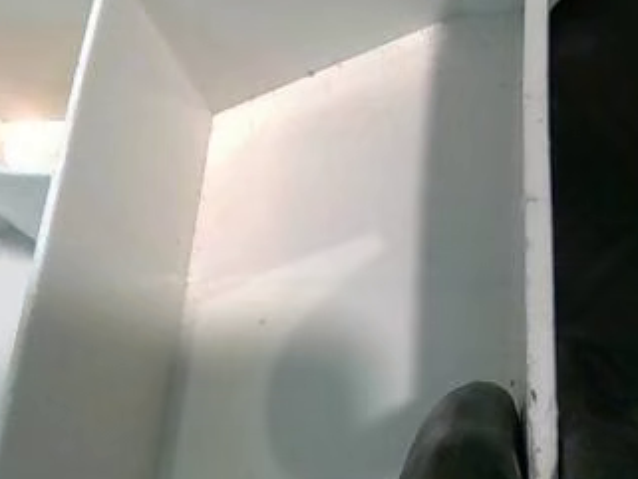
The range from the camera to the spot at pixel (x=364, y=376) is 10.9 cm.
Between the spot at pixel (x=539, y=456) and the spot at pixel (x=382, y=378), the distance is 4.9 cm.
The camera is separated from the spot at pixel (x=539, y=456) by 6.0 cm.
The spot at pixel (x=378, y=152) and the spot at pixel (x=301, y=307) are 2.8 cm apart.
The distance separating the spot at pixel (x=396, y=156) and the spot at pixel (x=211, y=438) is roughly 5.1 cm.
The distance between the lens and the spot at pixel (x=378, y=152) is 12.8 cm.
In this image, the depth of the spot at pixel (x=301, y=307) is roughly 11.9 cm.
